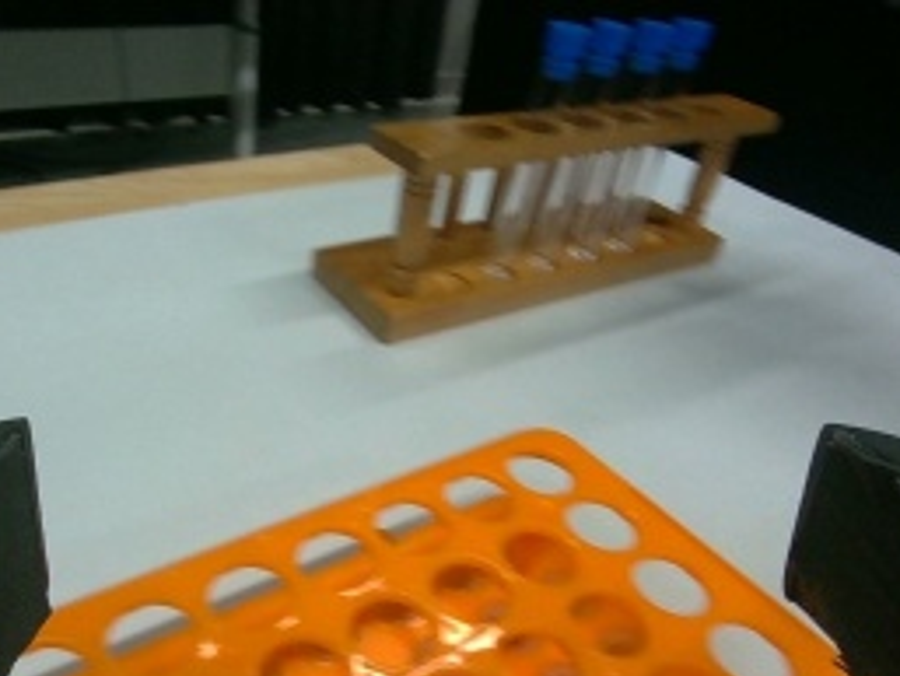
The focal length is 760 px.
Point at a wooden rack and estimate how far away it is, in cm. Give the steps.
Location: (428, 278)
Endpoints: (538, 114), (555, 295)
Size in pixels = √((555 - 538)² + (295 - 114)²) = 182 px
Real size ≈ 8.7 cm
Depth = focal length · real size / size in pixels = 760 · 8.7 / 182 = 36.3 cm
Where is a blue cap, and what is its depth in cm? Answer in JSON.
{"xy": [695, 40], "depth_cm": 35.7}
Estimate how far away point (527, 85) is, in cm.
136.1
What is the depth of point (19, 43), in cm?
153.2
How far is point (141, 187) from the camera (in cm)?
49.1
